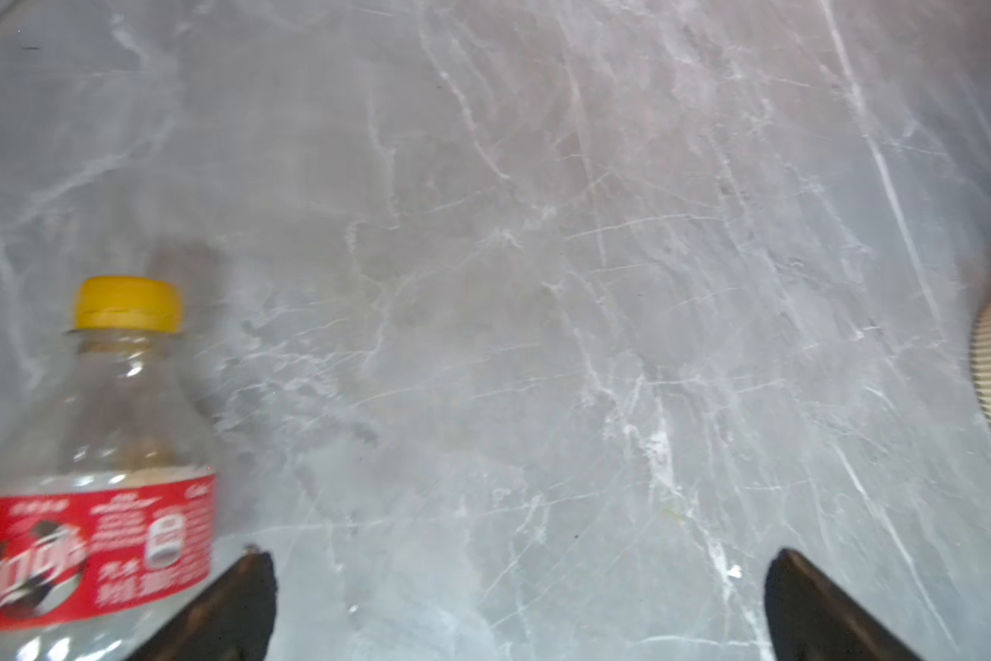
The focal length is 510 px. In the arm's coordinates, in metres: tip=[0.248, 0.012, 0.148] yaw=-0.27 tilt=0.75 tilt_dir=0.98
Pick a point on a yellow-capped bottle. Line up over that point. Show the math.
Yellow-capped bottle: pixel (94, 475)
Spot straight below the gripper: (427, 493)
Error right in the picture: about -0.102 m
Error up in the picture: about 0.014 m
Picture right, in the arm's axes = (cos(yaw), sin(yaw)) = (cos(-0.27), sin(-0.27)) = (0.964, -0.267)
Picture up, in the arm's axes = (-sin(yaw), cos(yaw)) = (0.267, 0.964)
Move = error right * picture right + error up * picture up = -0.102 * (0.964, -0.267) + 0.014 * (0.267, 0.964) = (-0.095, 0.041) m
New position = tip + move = (0.248, 0.012) + (-0.095, 0.041) = (0.153, 0.053) m
Distance to move = sqrt((-0.095)^2 + 0.041^2) = 0.103 m
Already lined up (within 0.02 m)? 0.103 >= 0.02, so no
